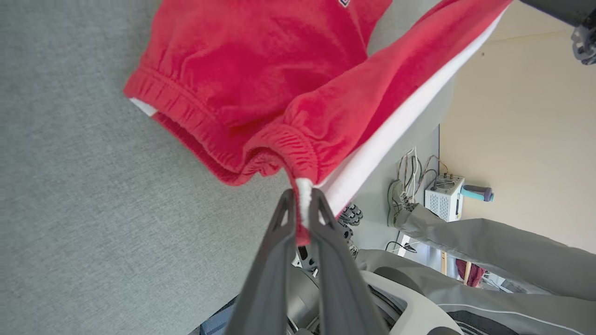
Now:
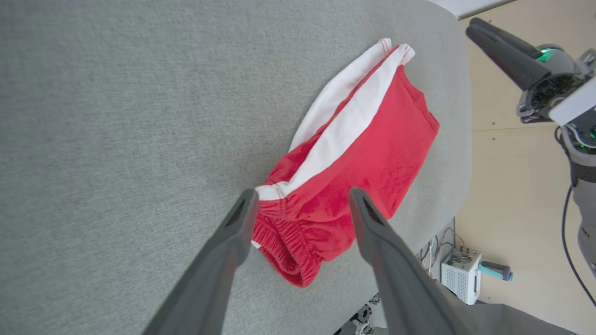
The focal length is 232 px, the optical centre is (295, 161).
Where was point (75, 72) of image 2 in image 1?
out of view
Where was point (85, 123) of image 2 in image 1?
out of view
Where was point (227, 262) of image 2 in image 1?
on the gripper
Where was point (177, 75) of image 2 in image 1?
out of view
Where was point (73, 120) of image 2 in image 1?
out of view
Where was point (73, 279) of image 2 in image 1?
out of view
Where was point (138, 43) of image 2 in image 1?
out of view
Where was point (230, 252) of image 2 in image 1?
on the gripper
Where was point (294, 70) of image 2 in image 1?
out of view
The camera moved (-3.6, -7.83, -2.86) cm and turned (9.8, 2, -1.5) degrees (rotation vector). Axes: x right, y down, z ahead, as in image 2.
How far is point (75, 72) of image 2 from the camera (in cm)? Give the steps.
Match in image 1: out of view, so can't triangulate
Estimated depth ~ 13.3 cm
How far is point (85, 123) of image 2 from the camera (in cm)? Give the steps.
Match in image 1: out of view, so can't triangulate
Estimated depth ~ 13.5 cm
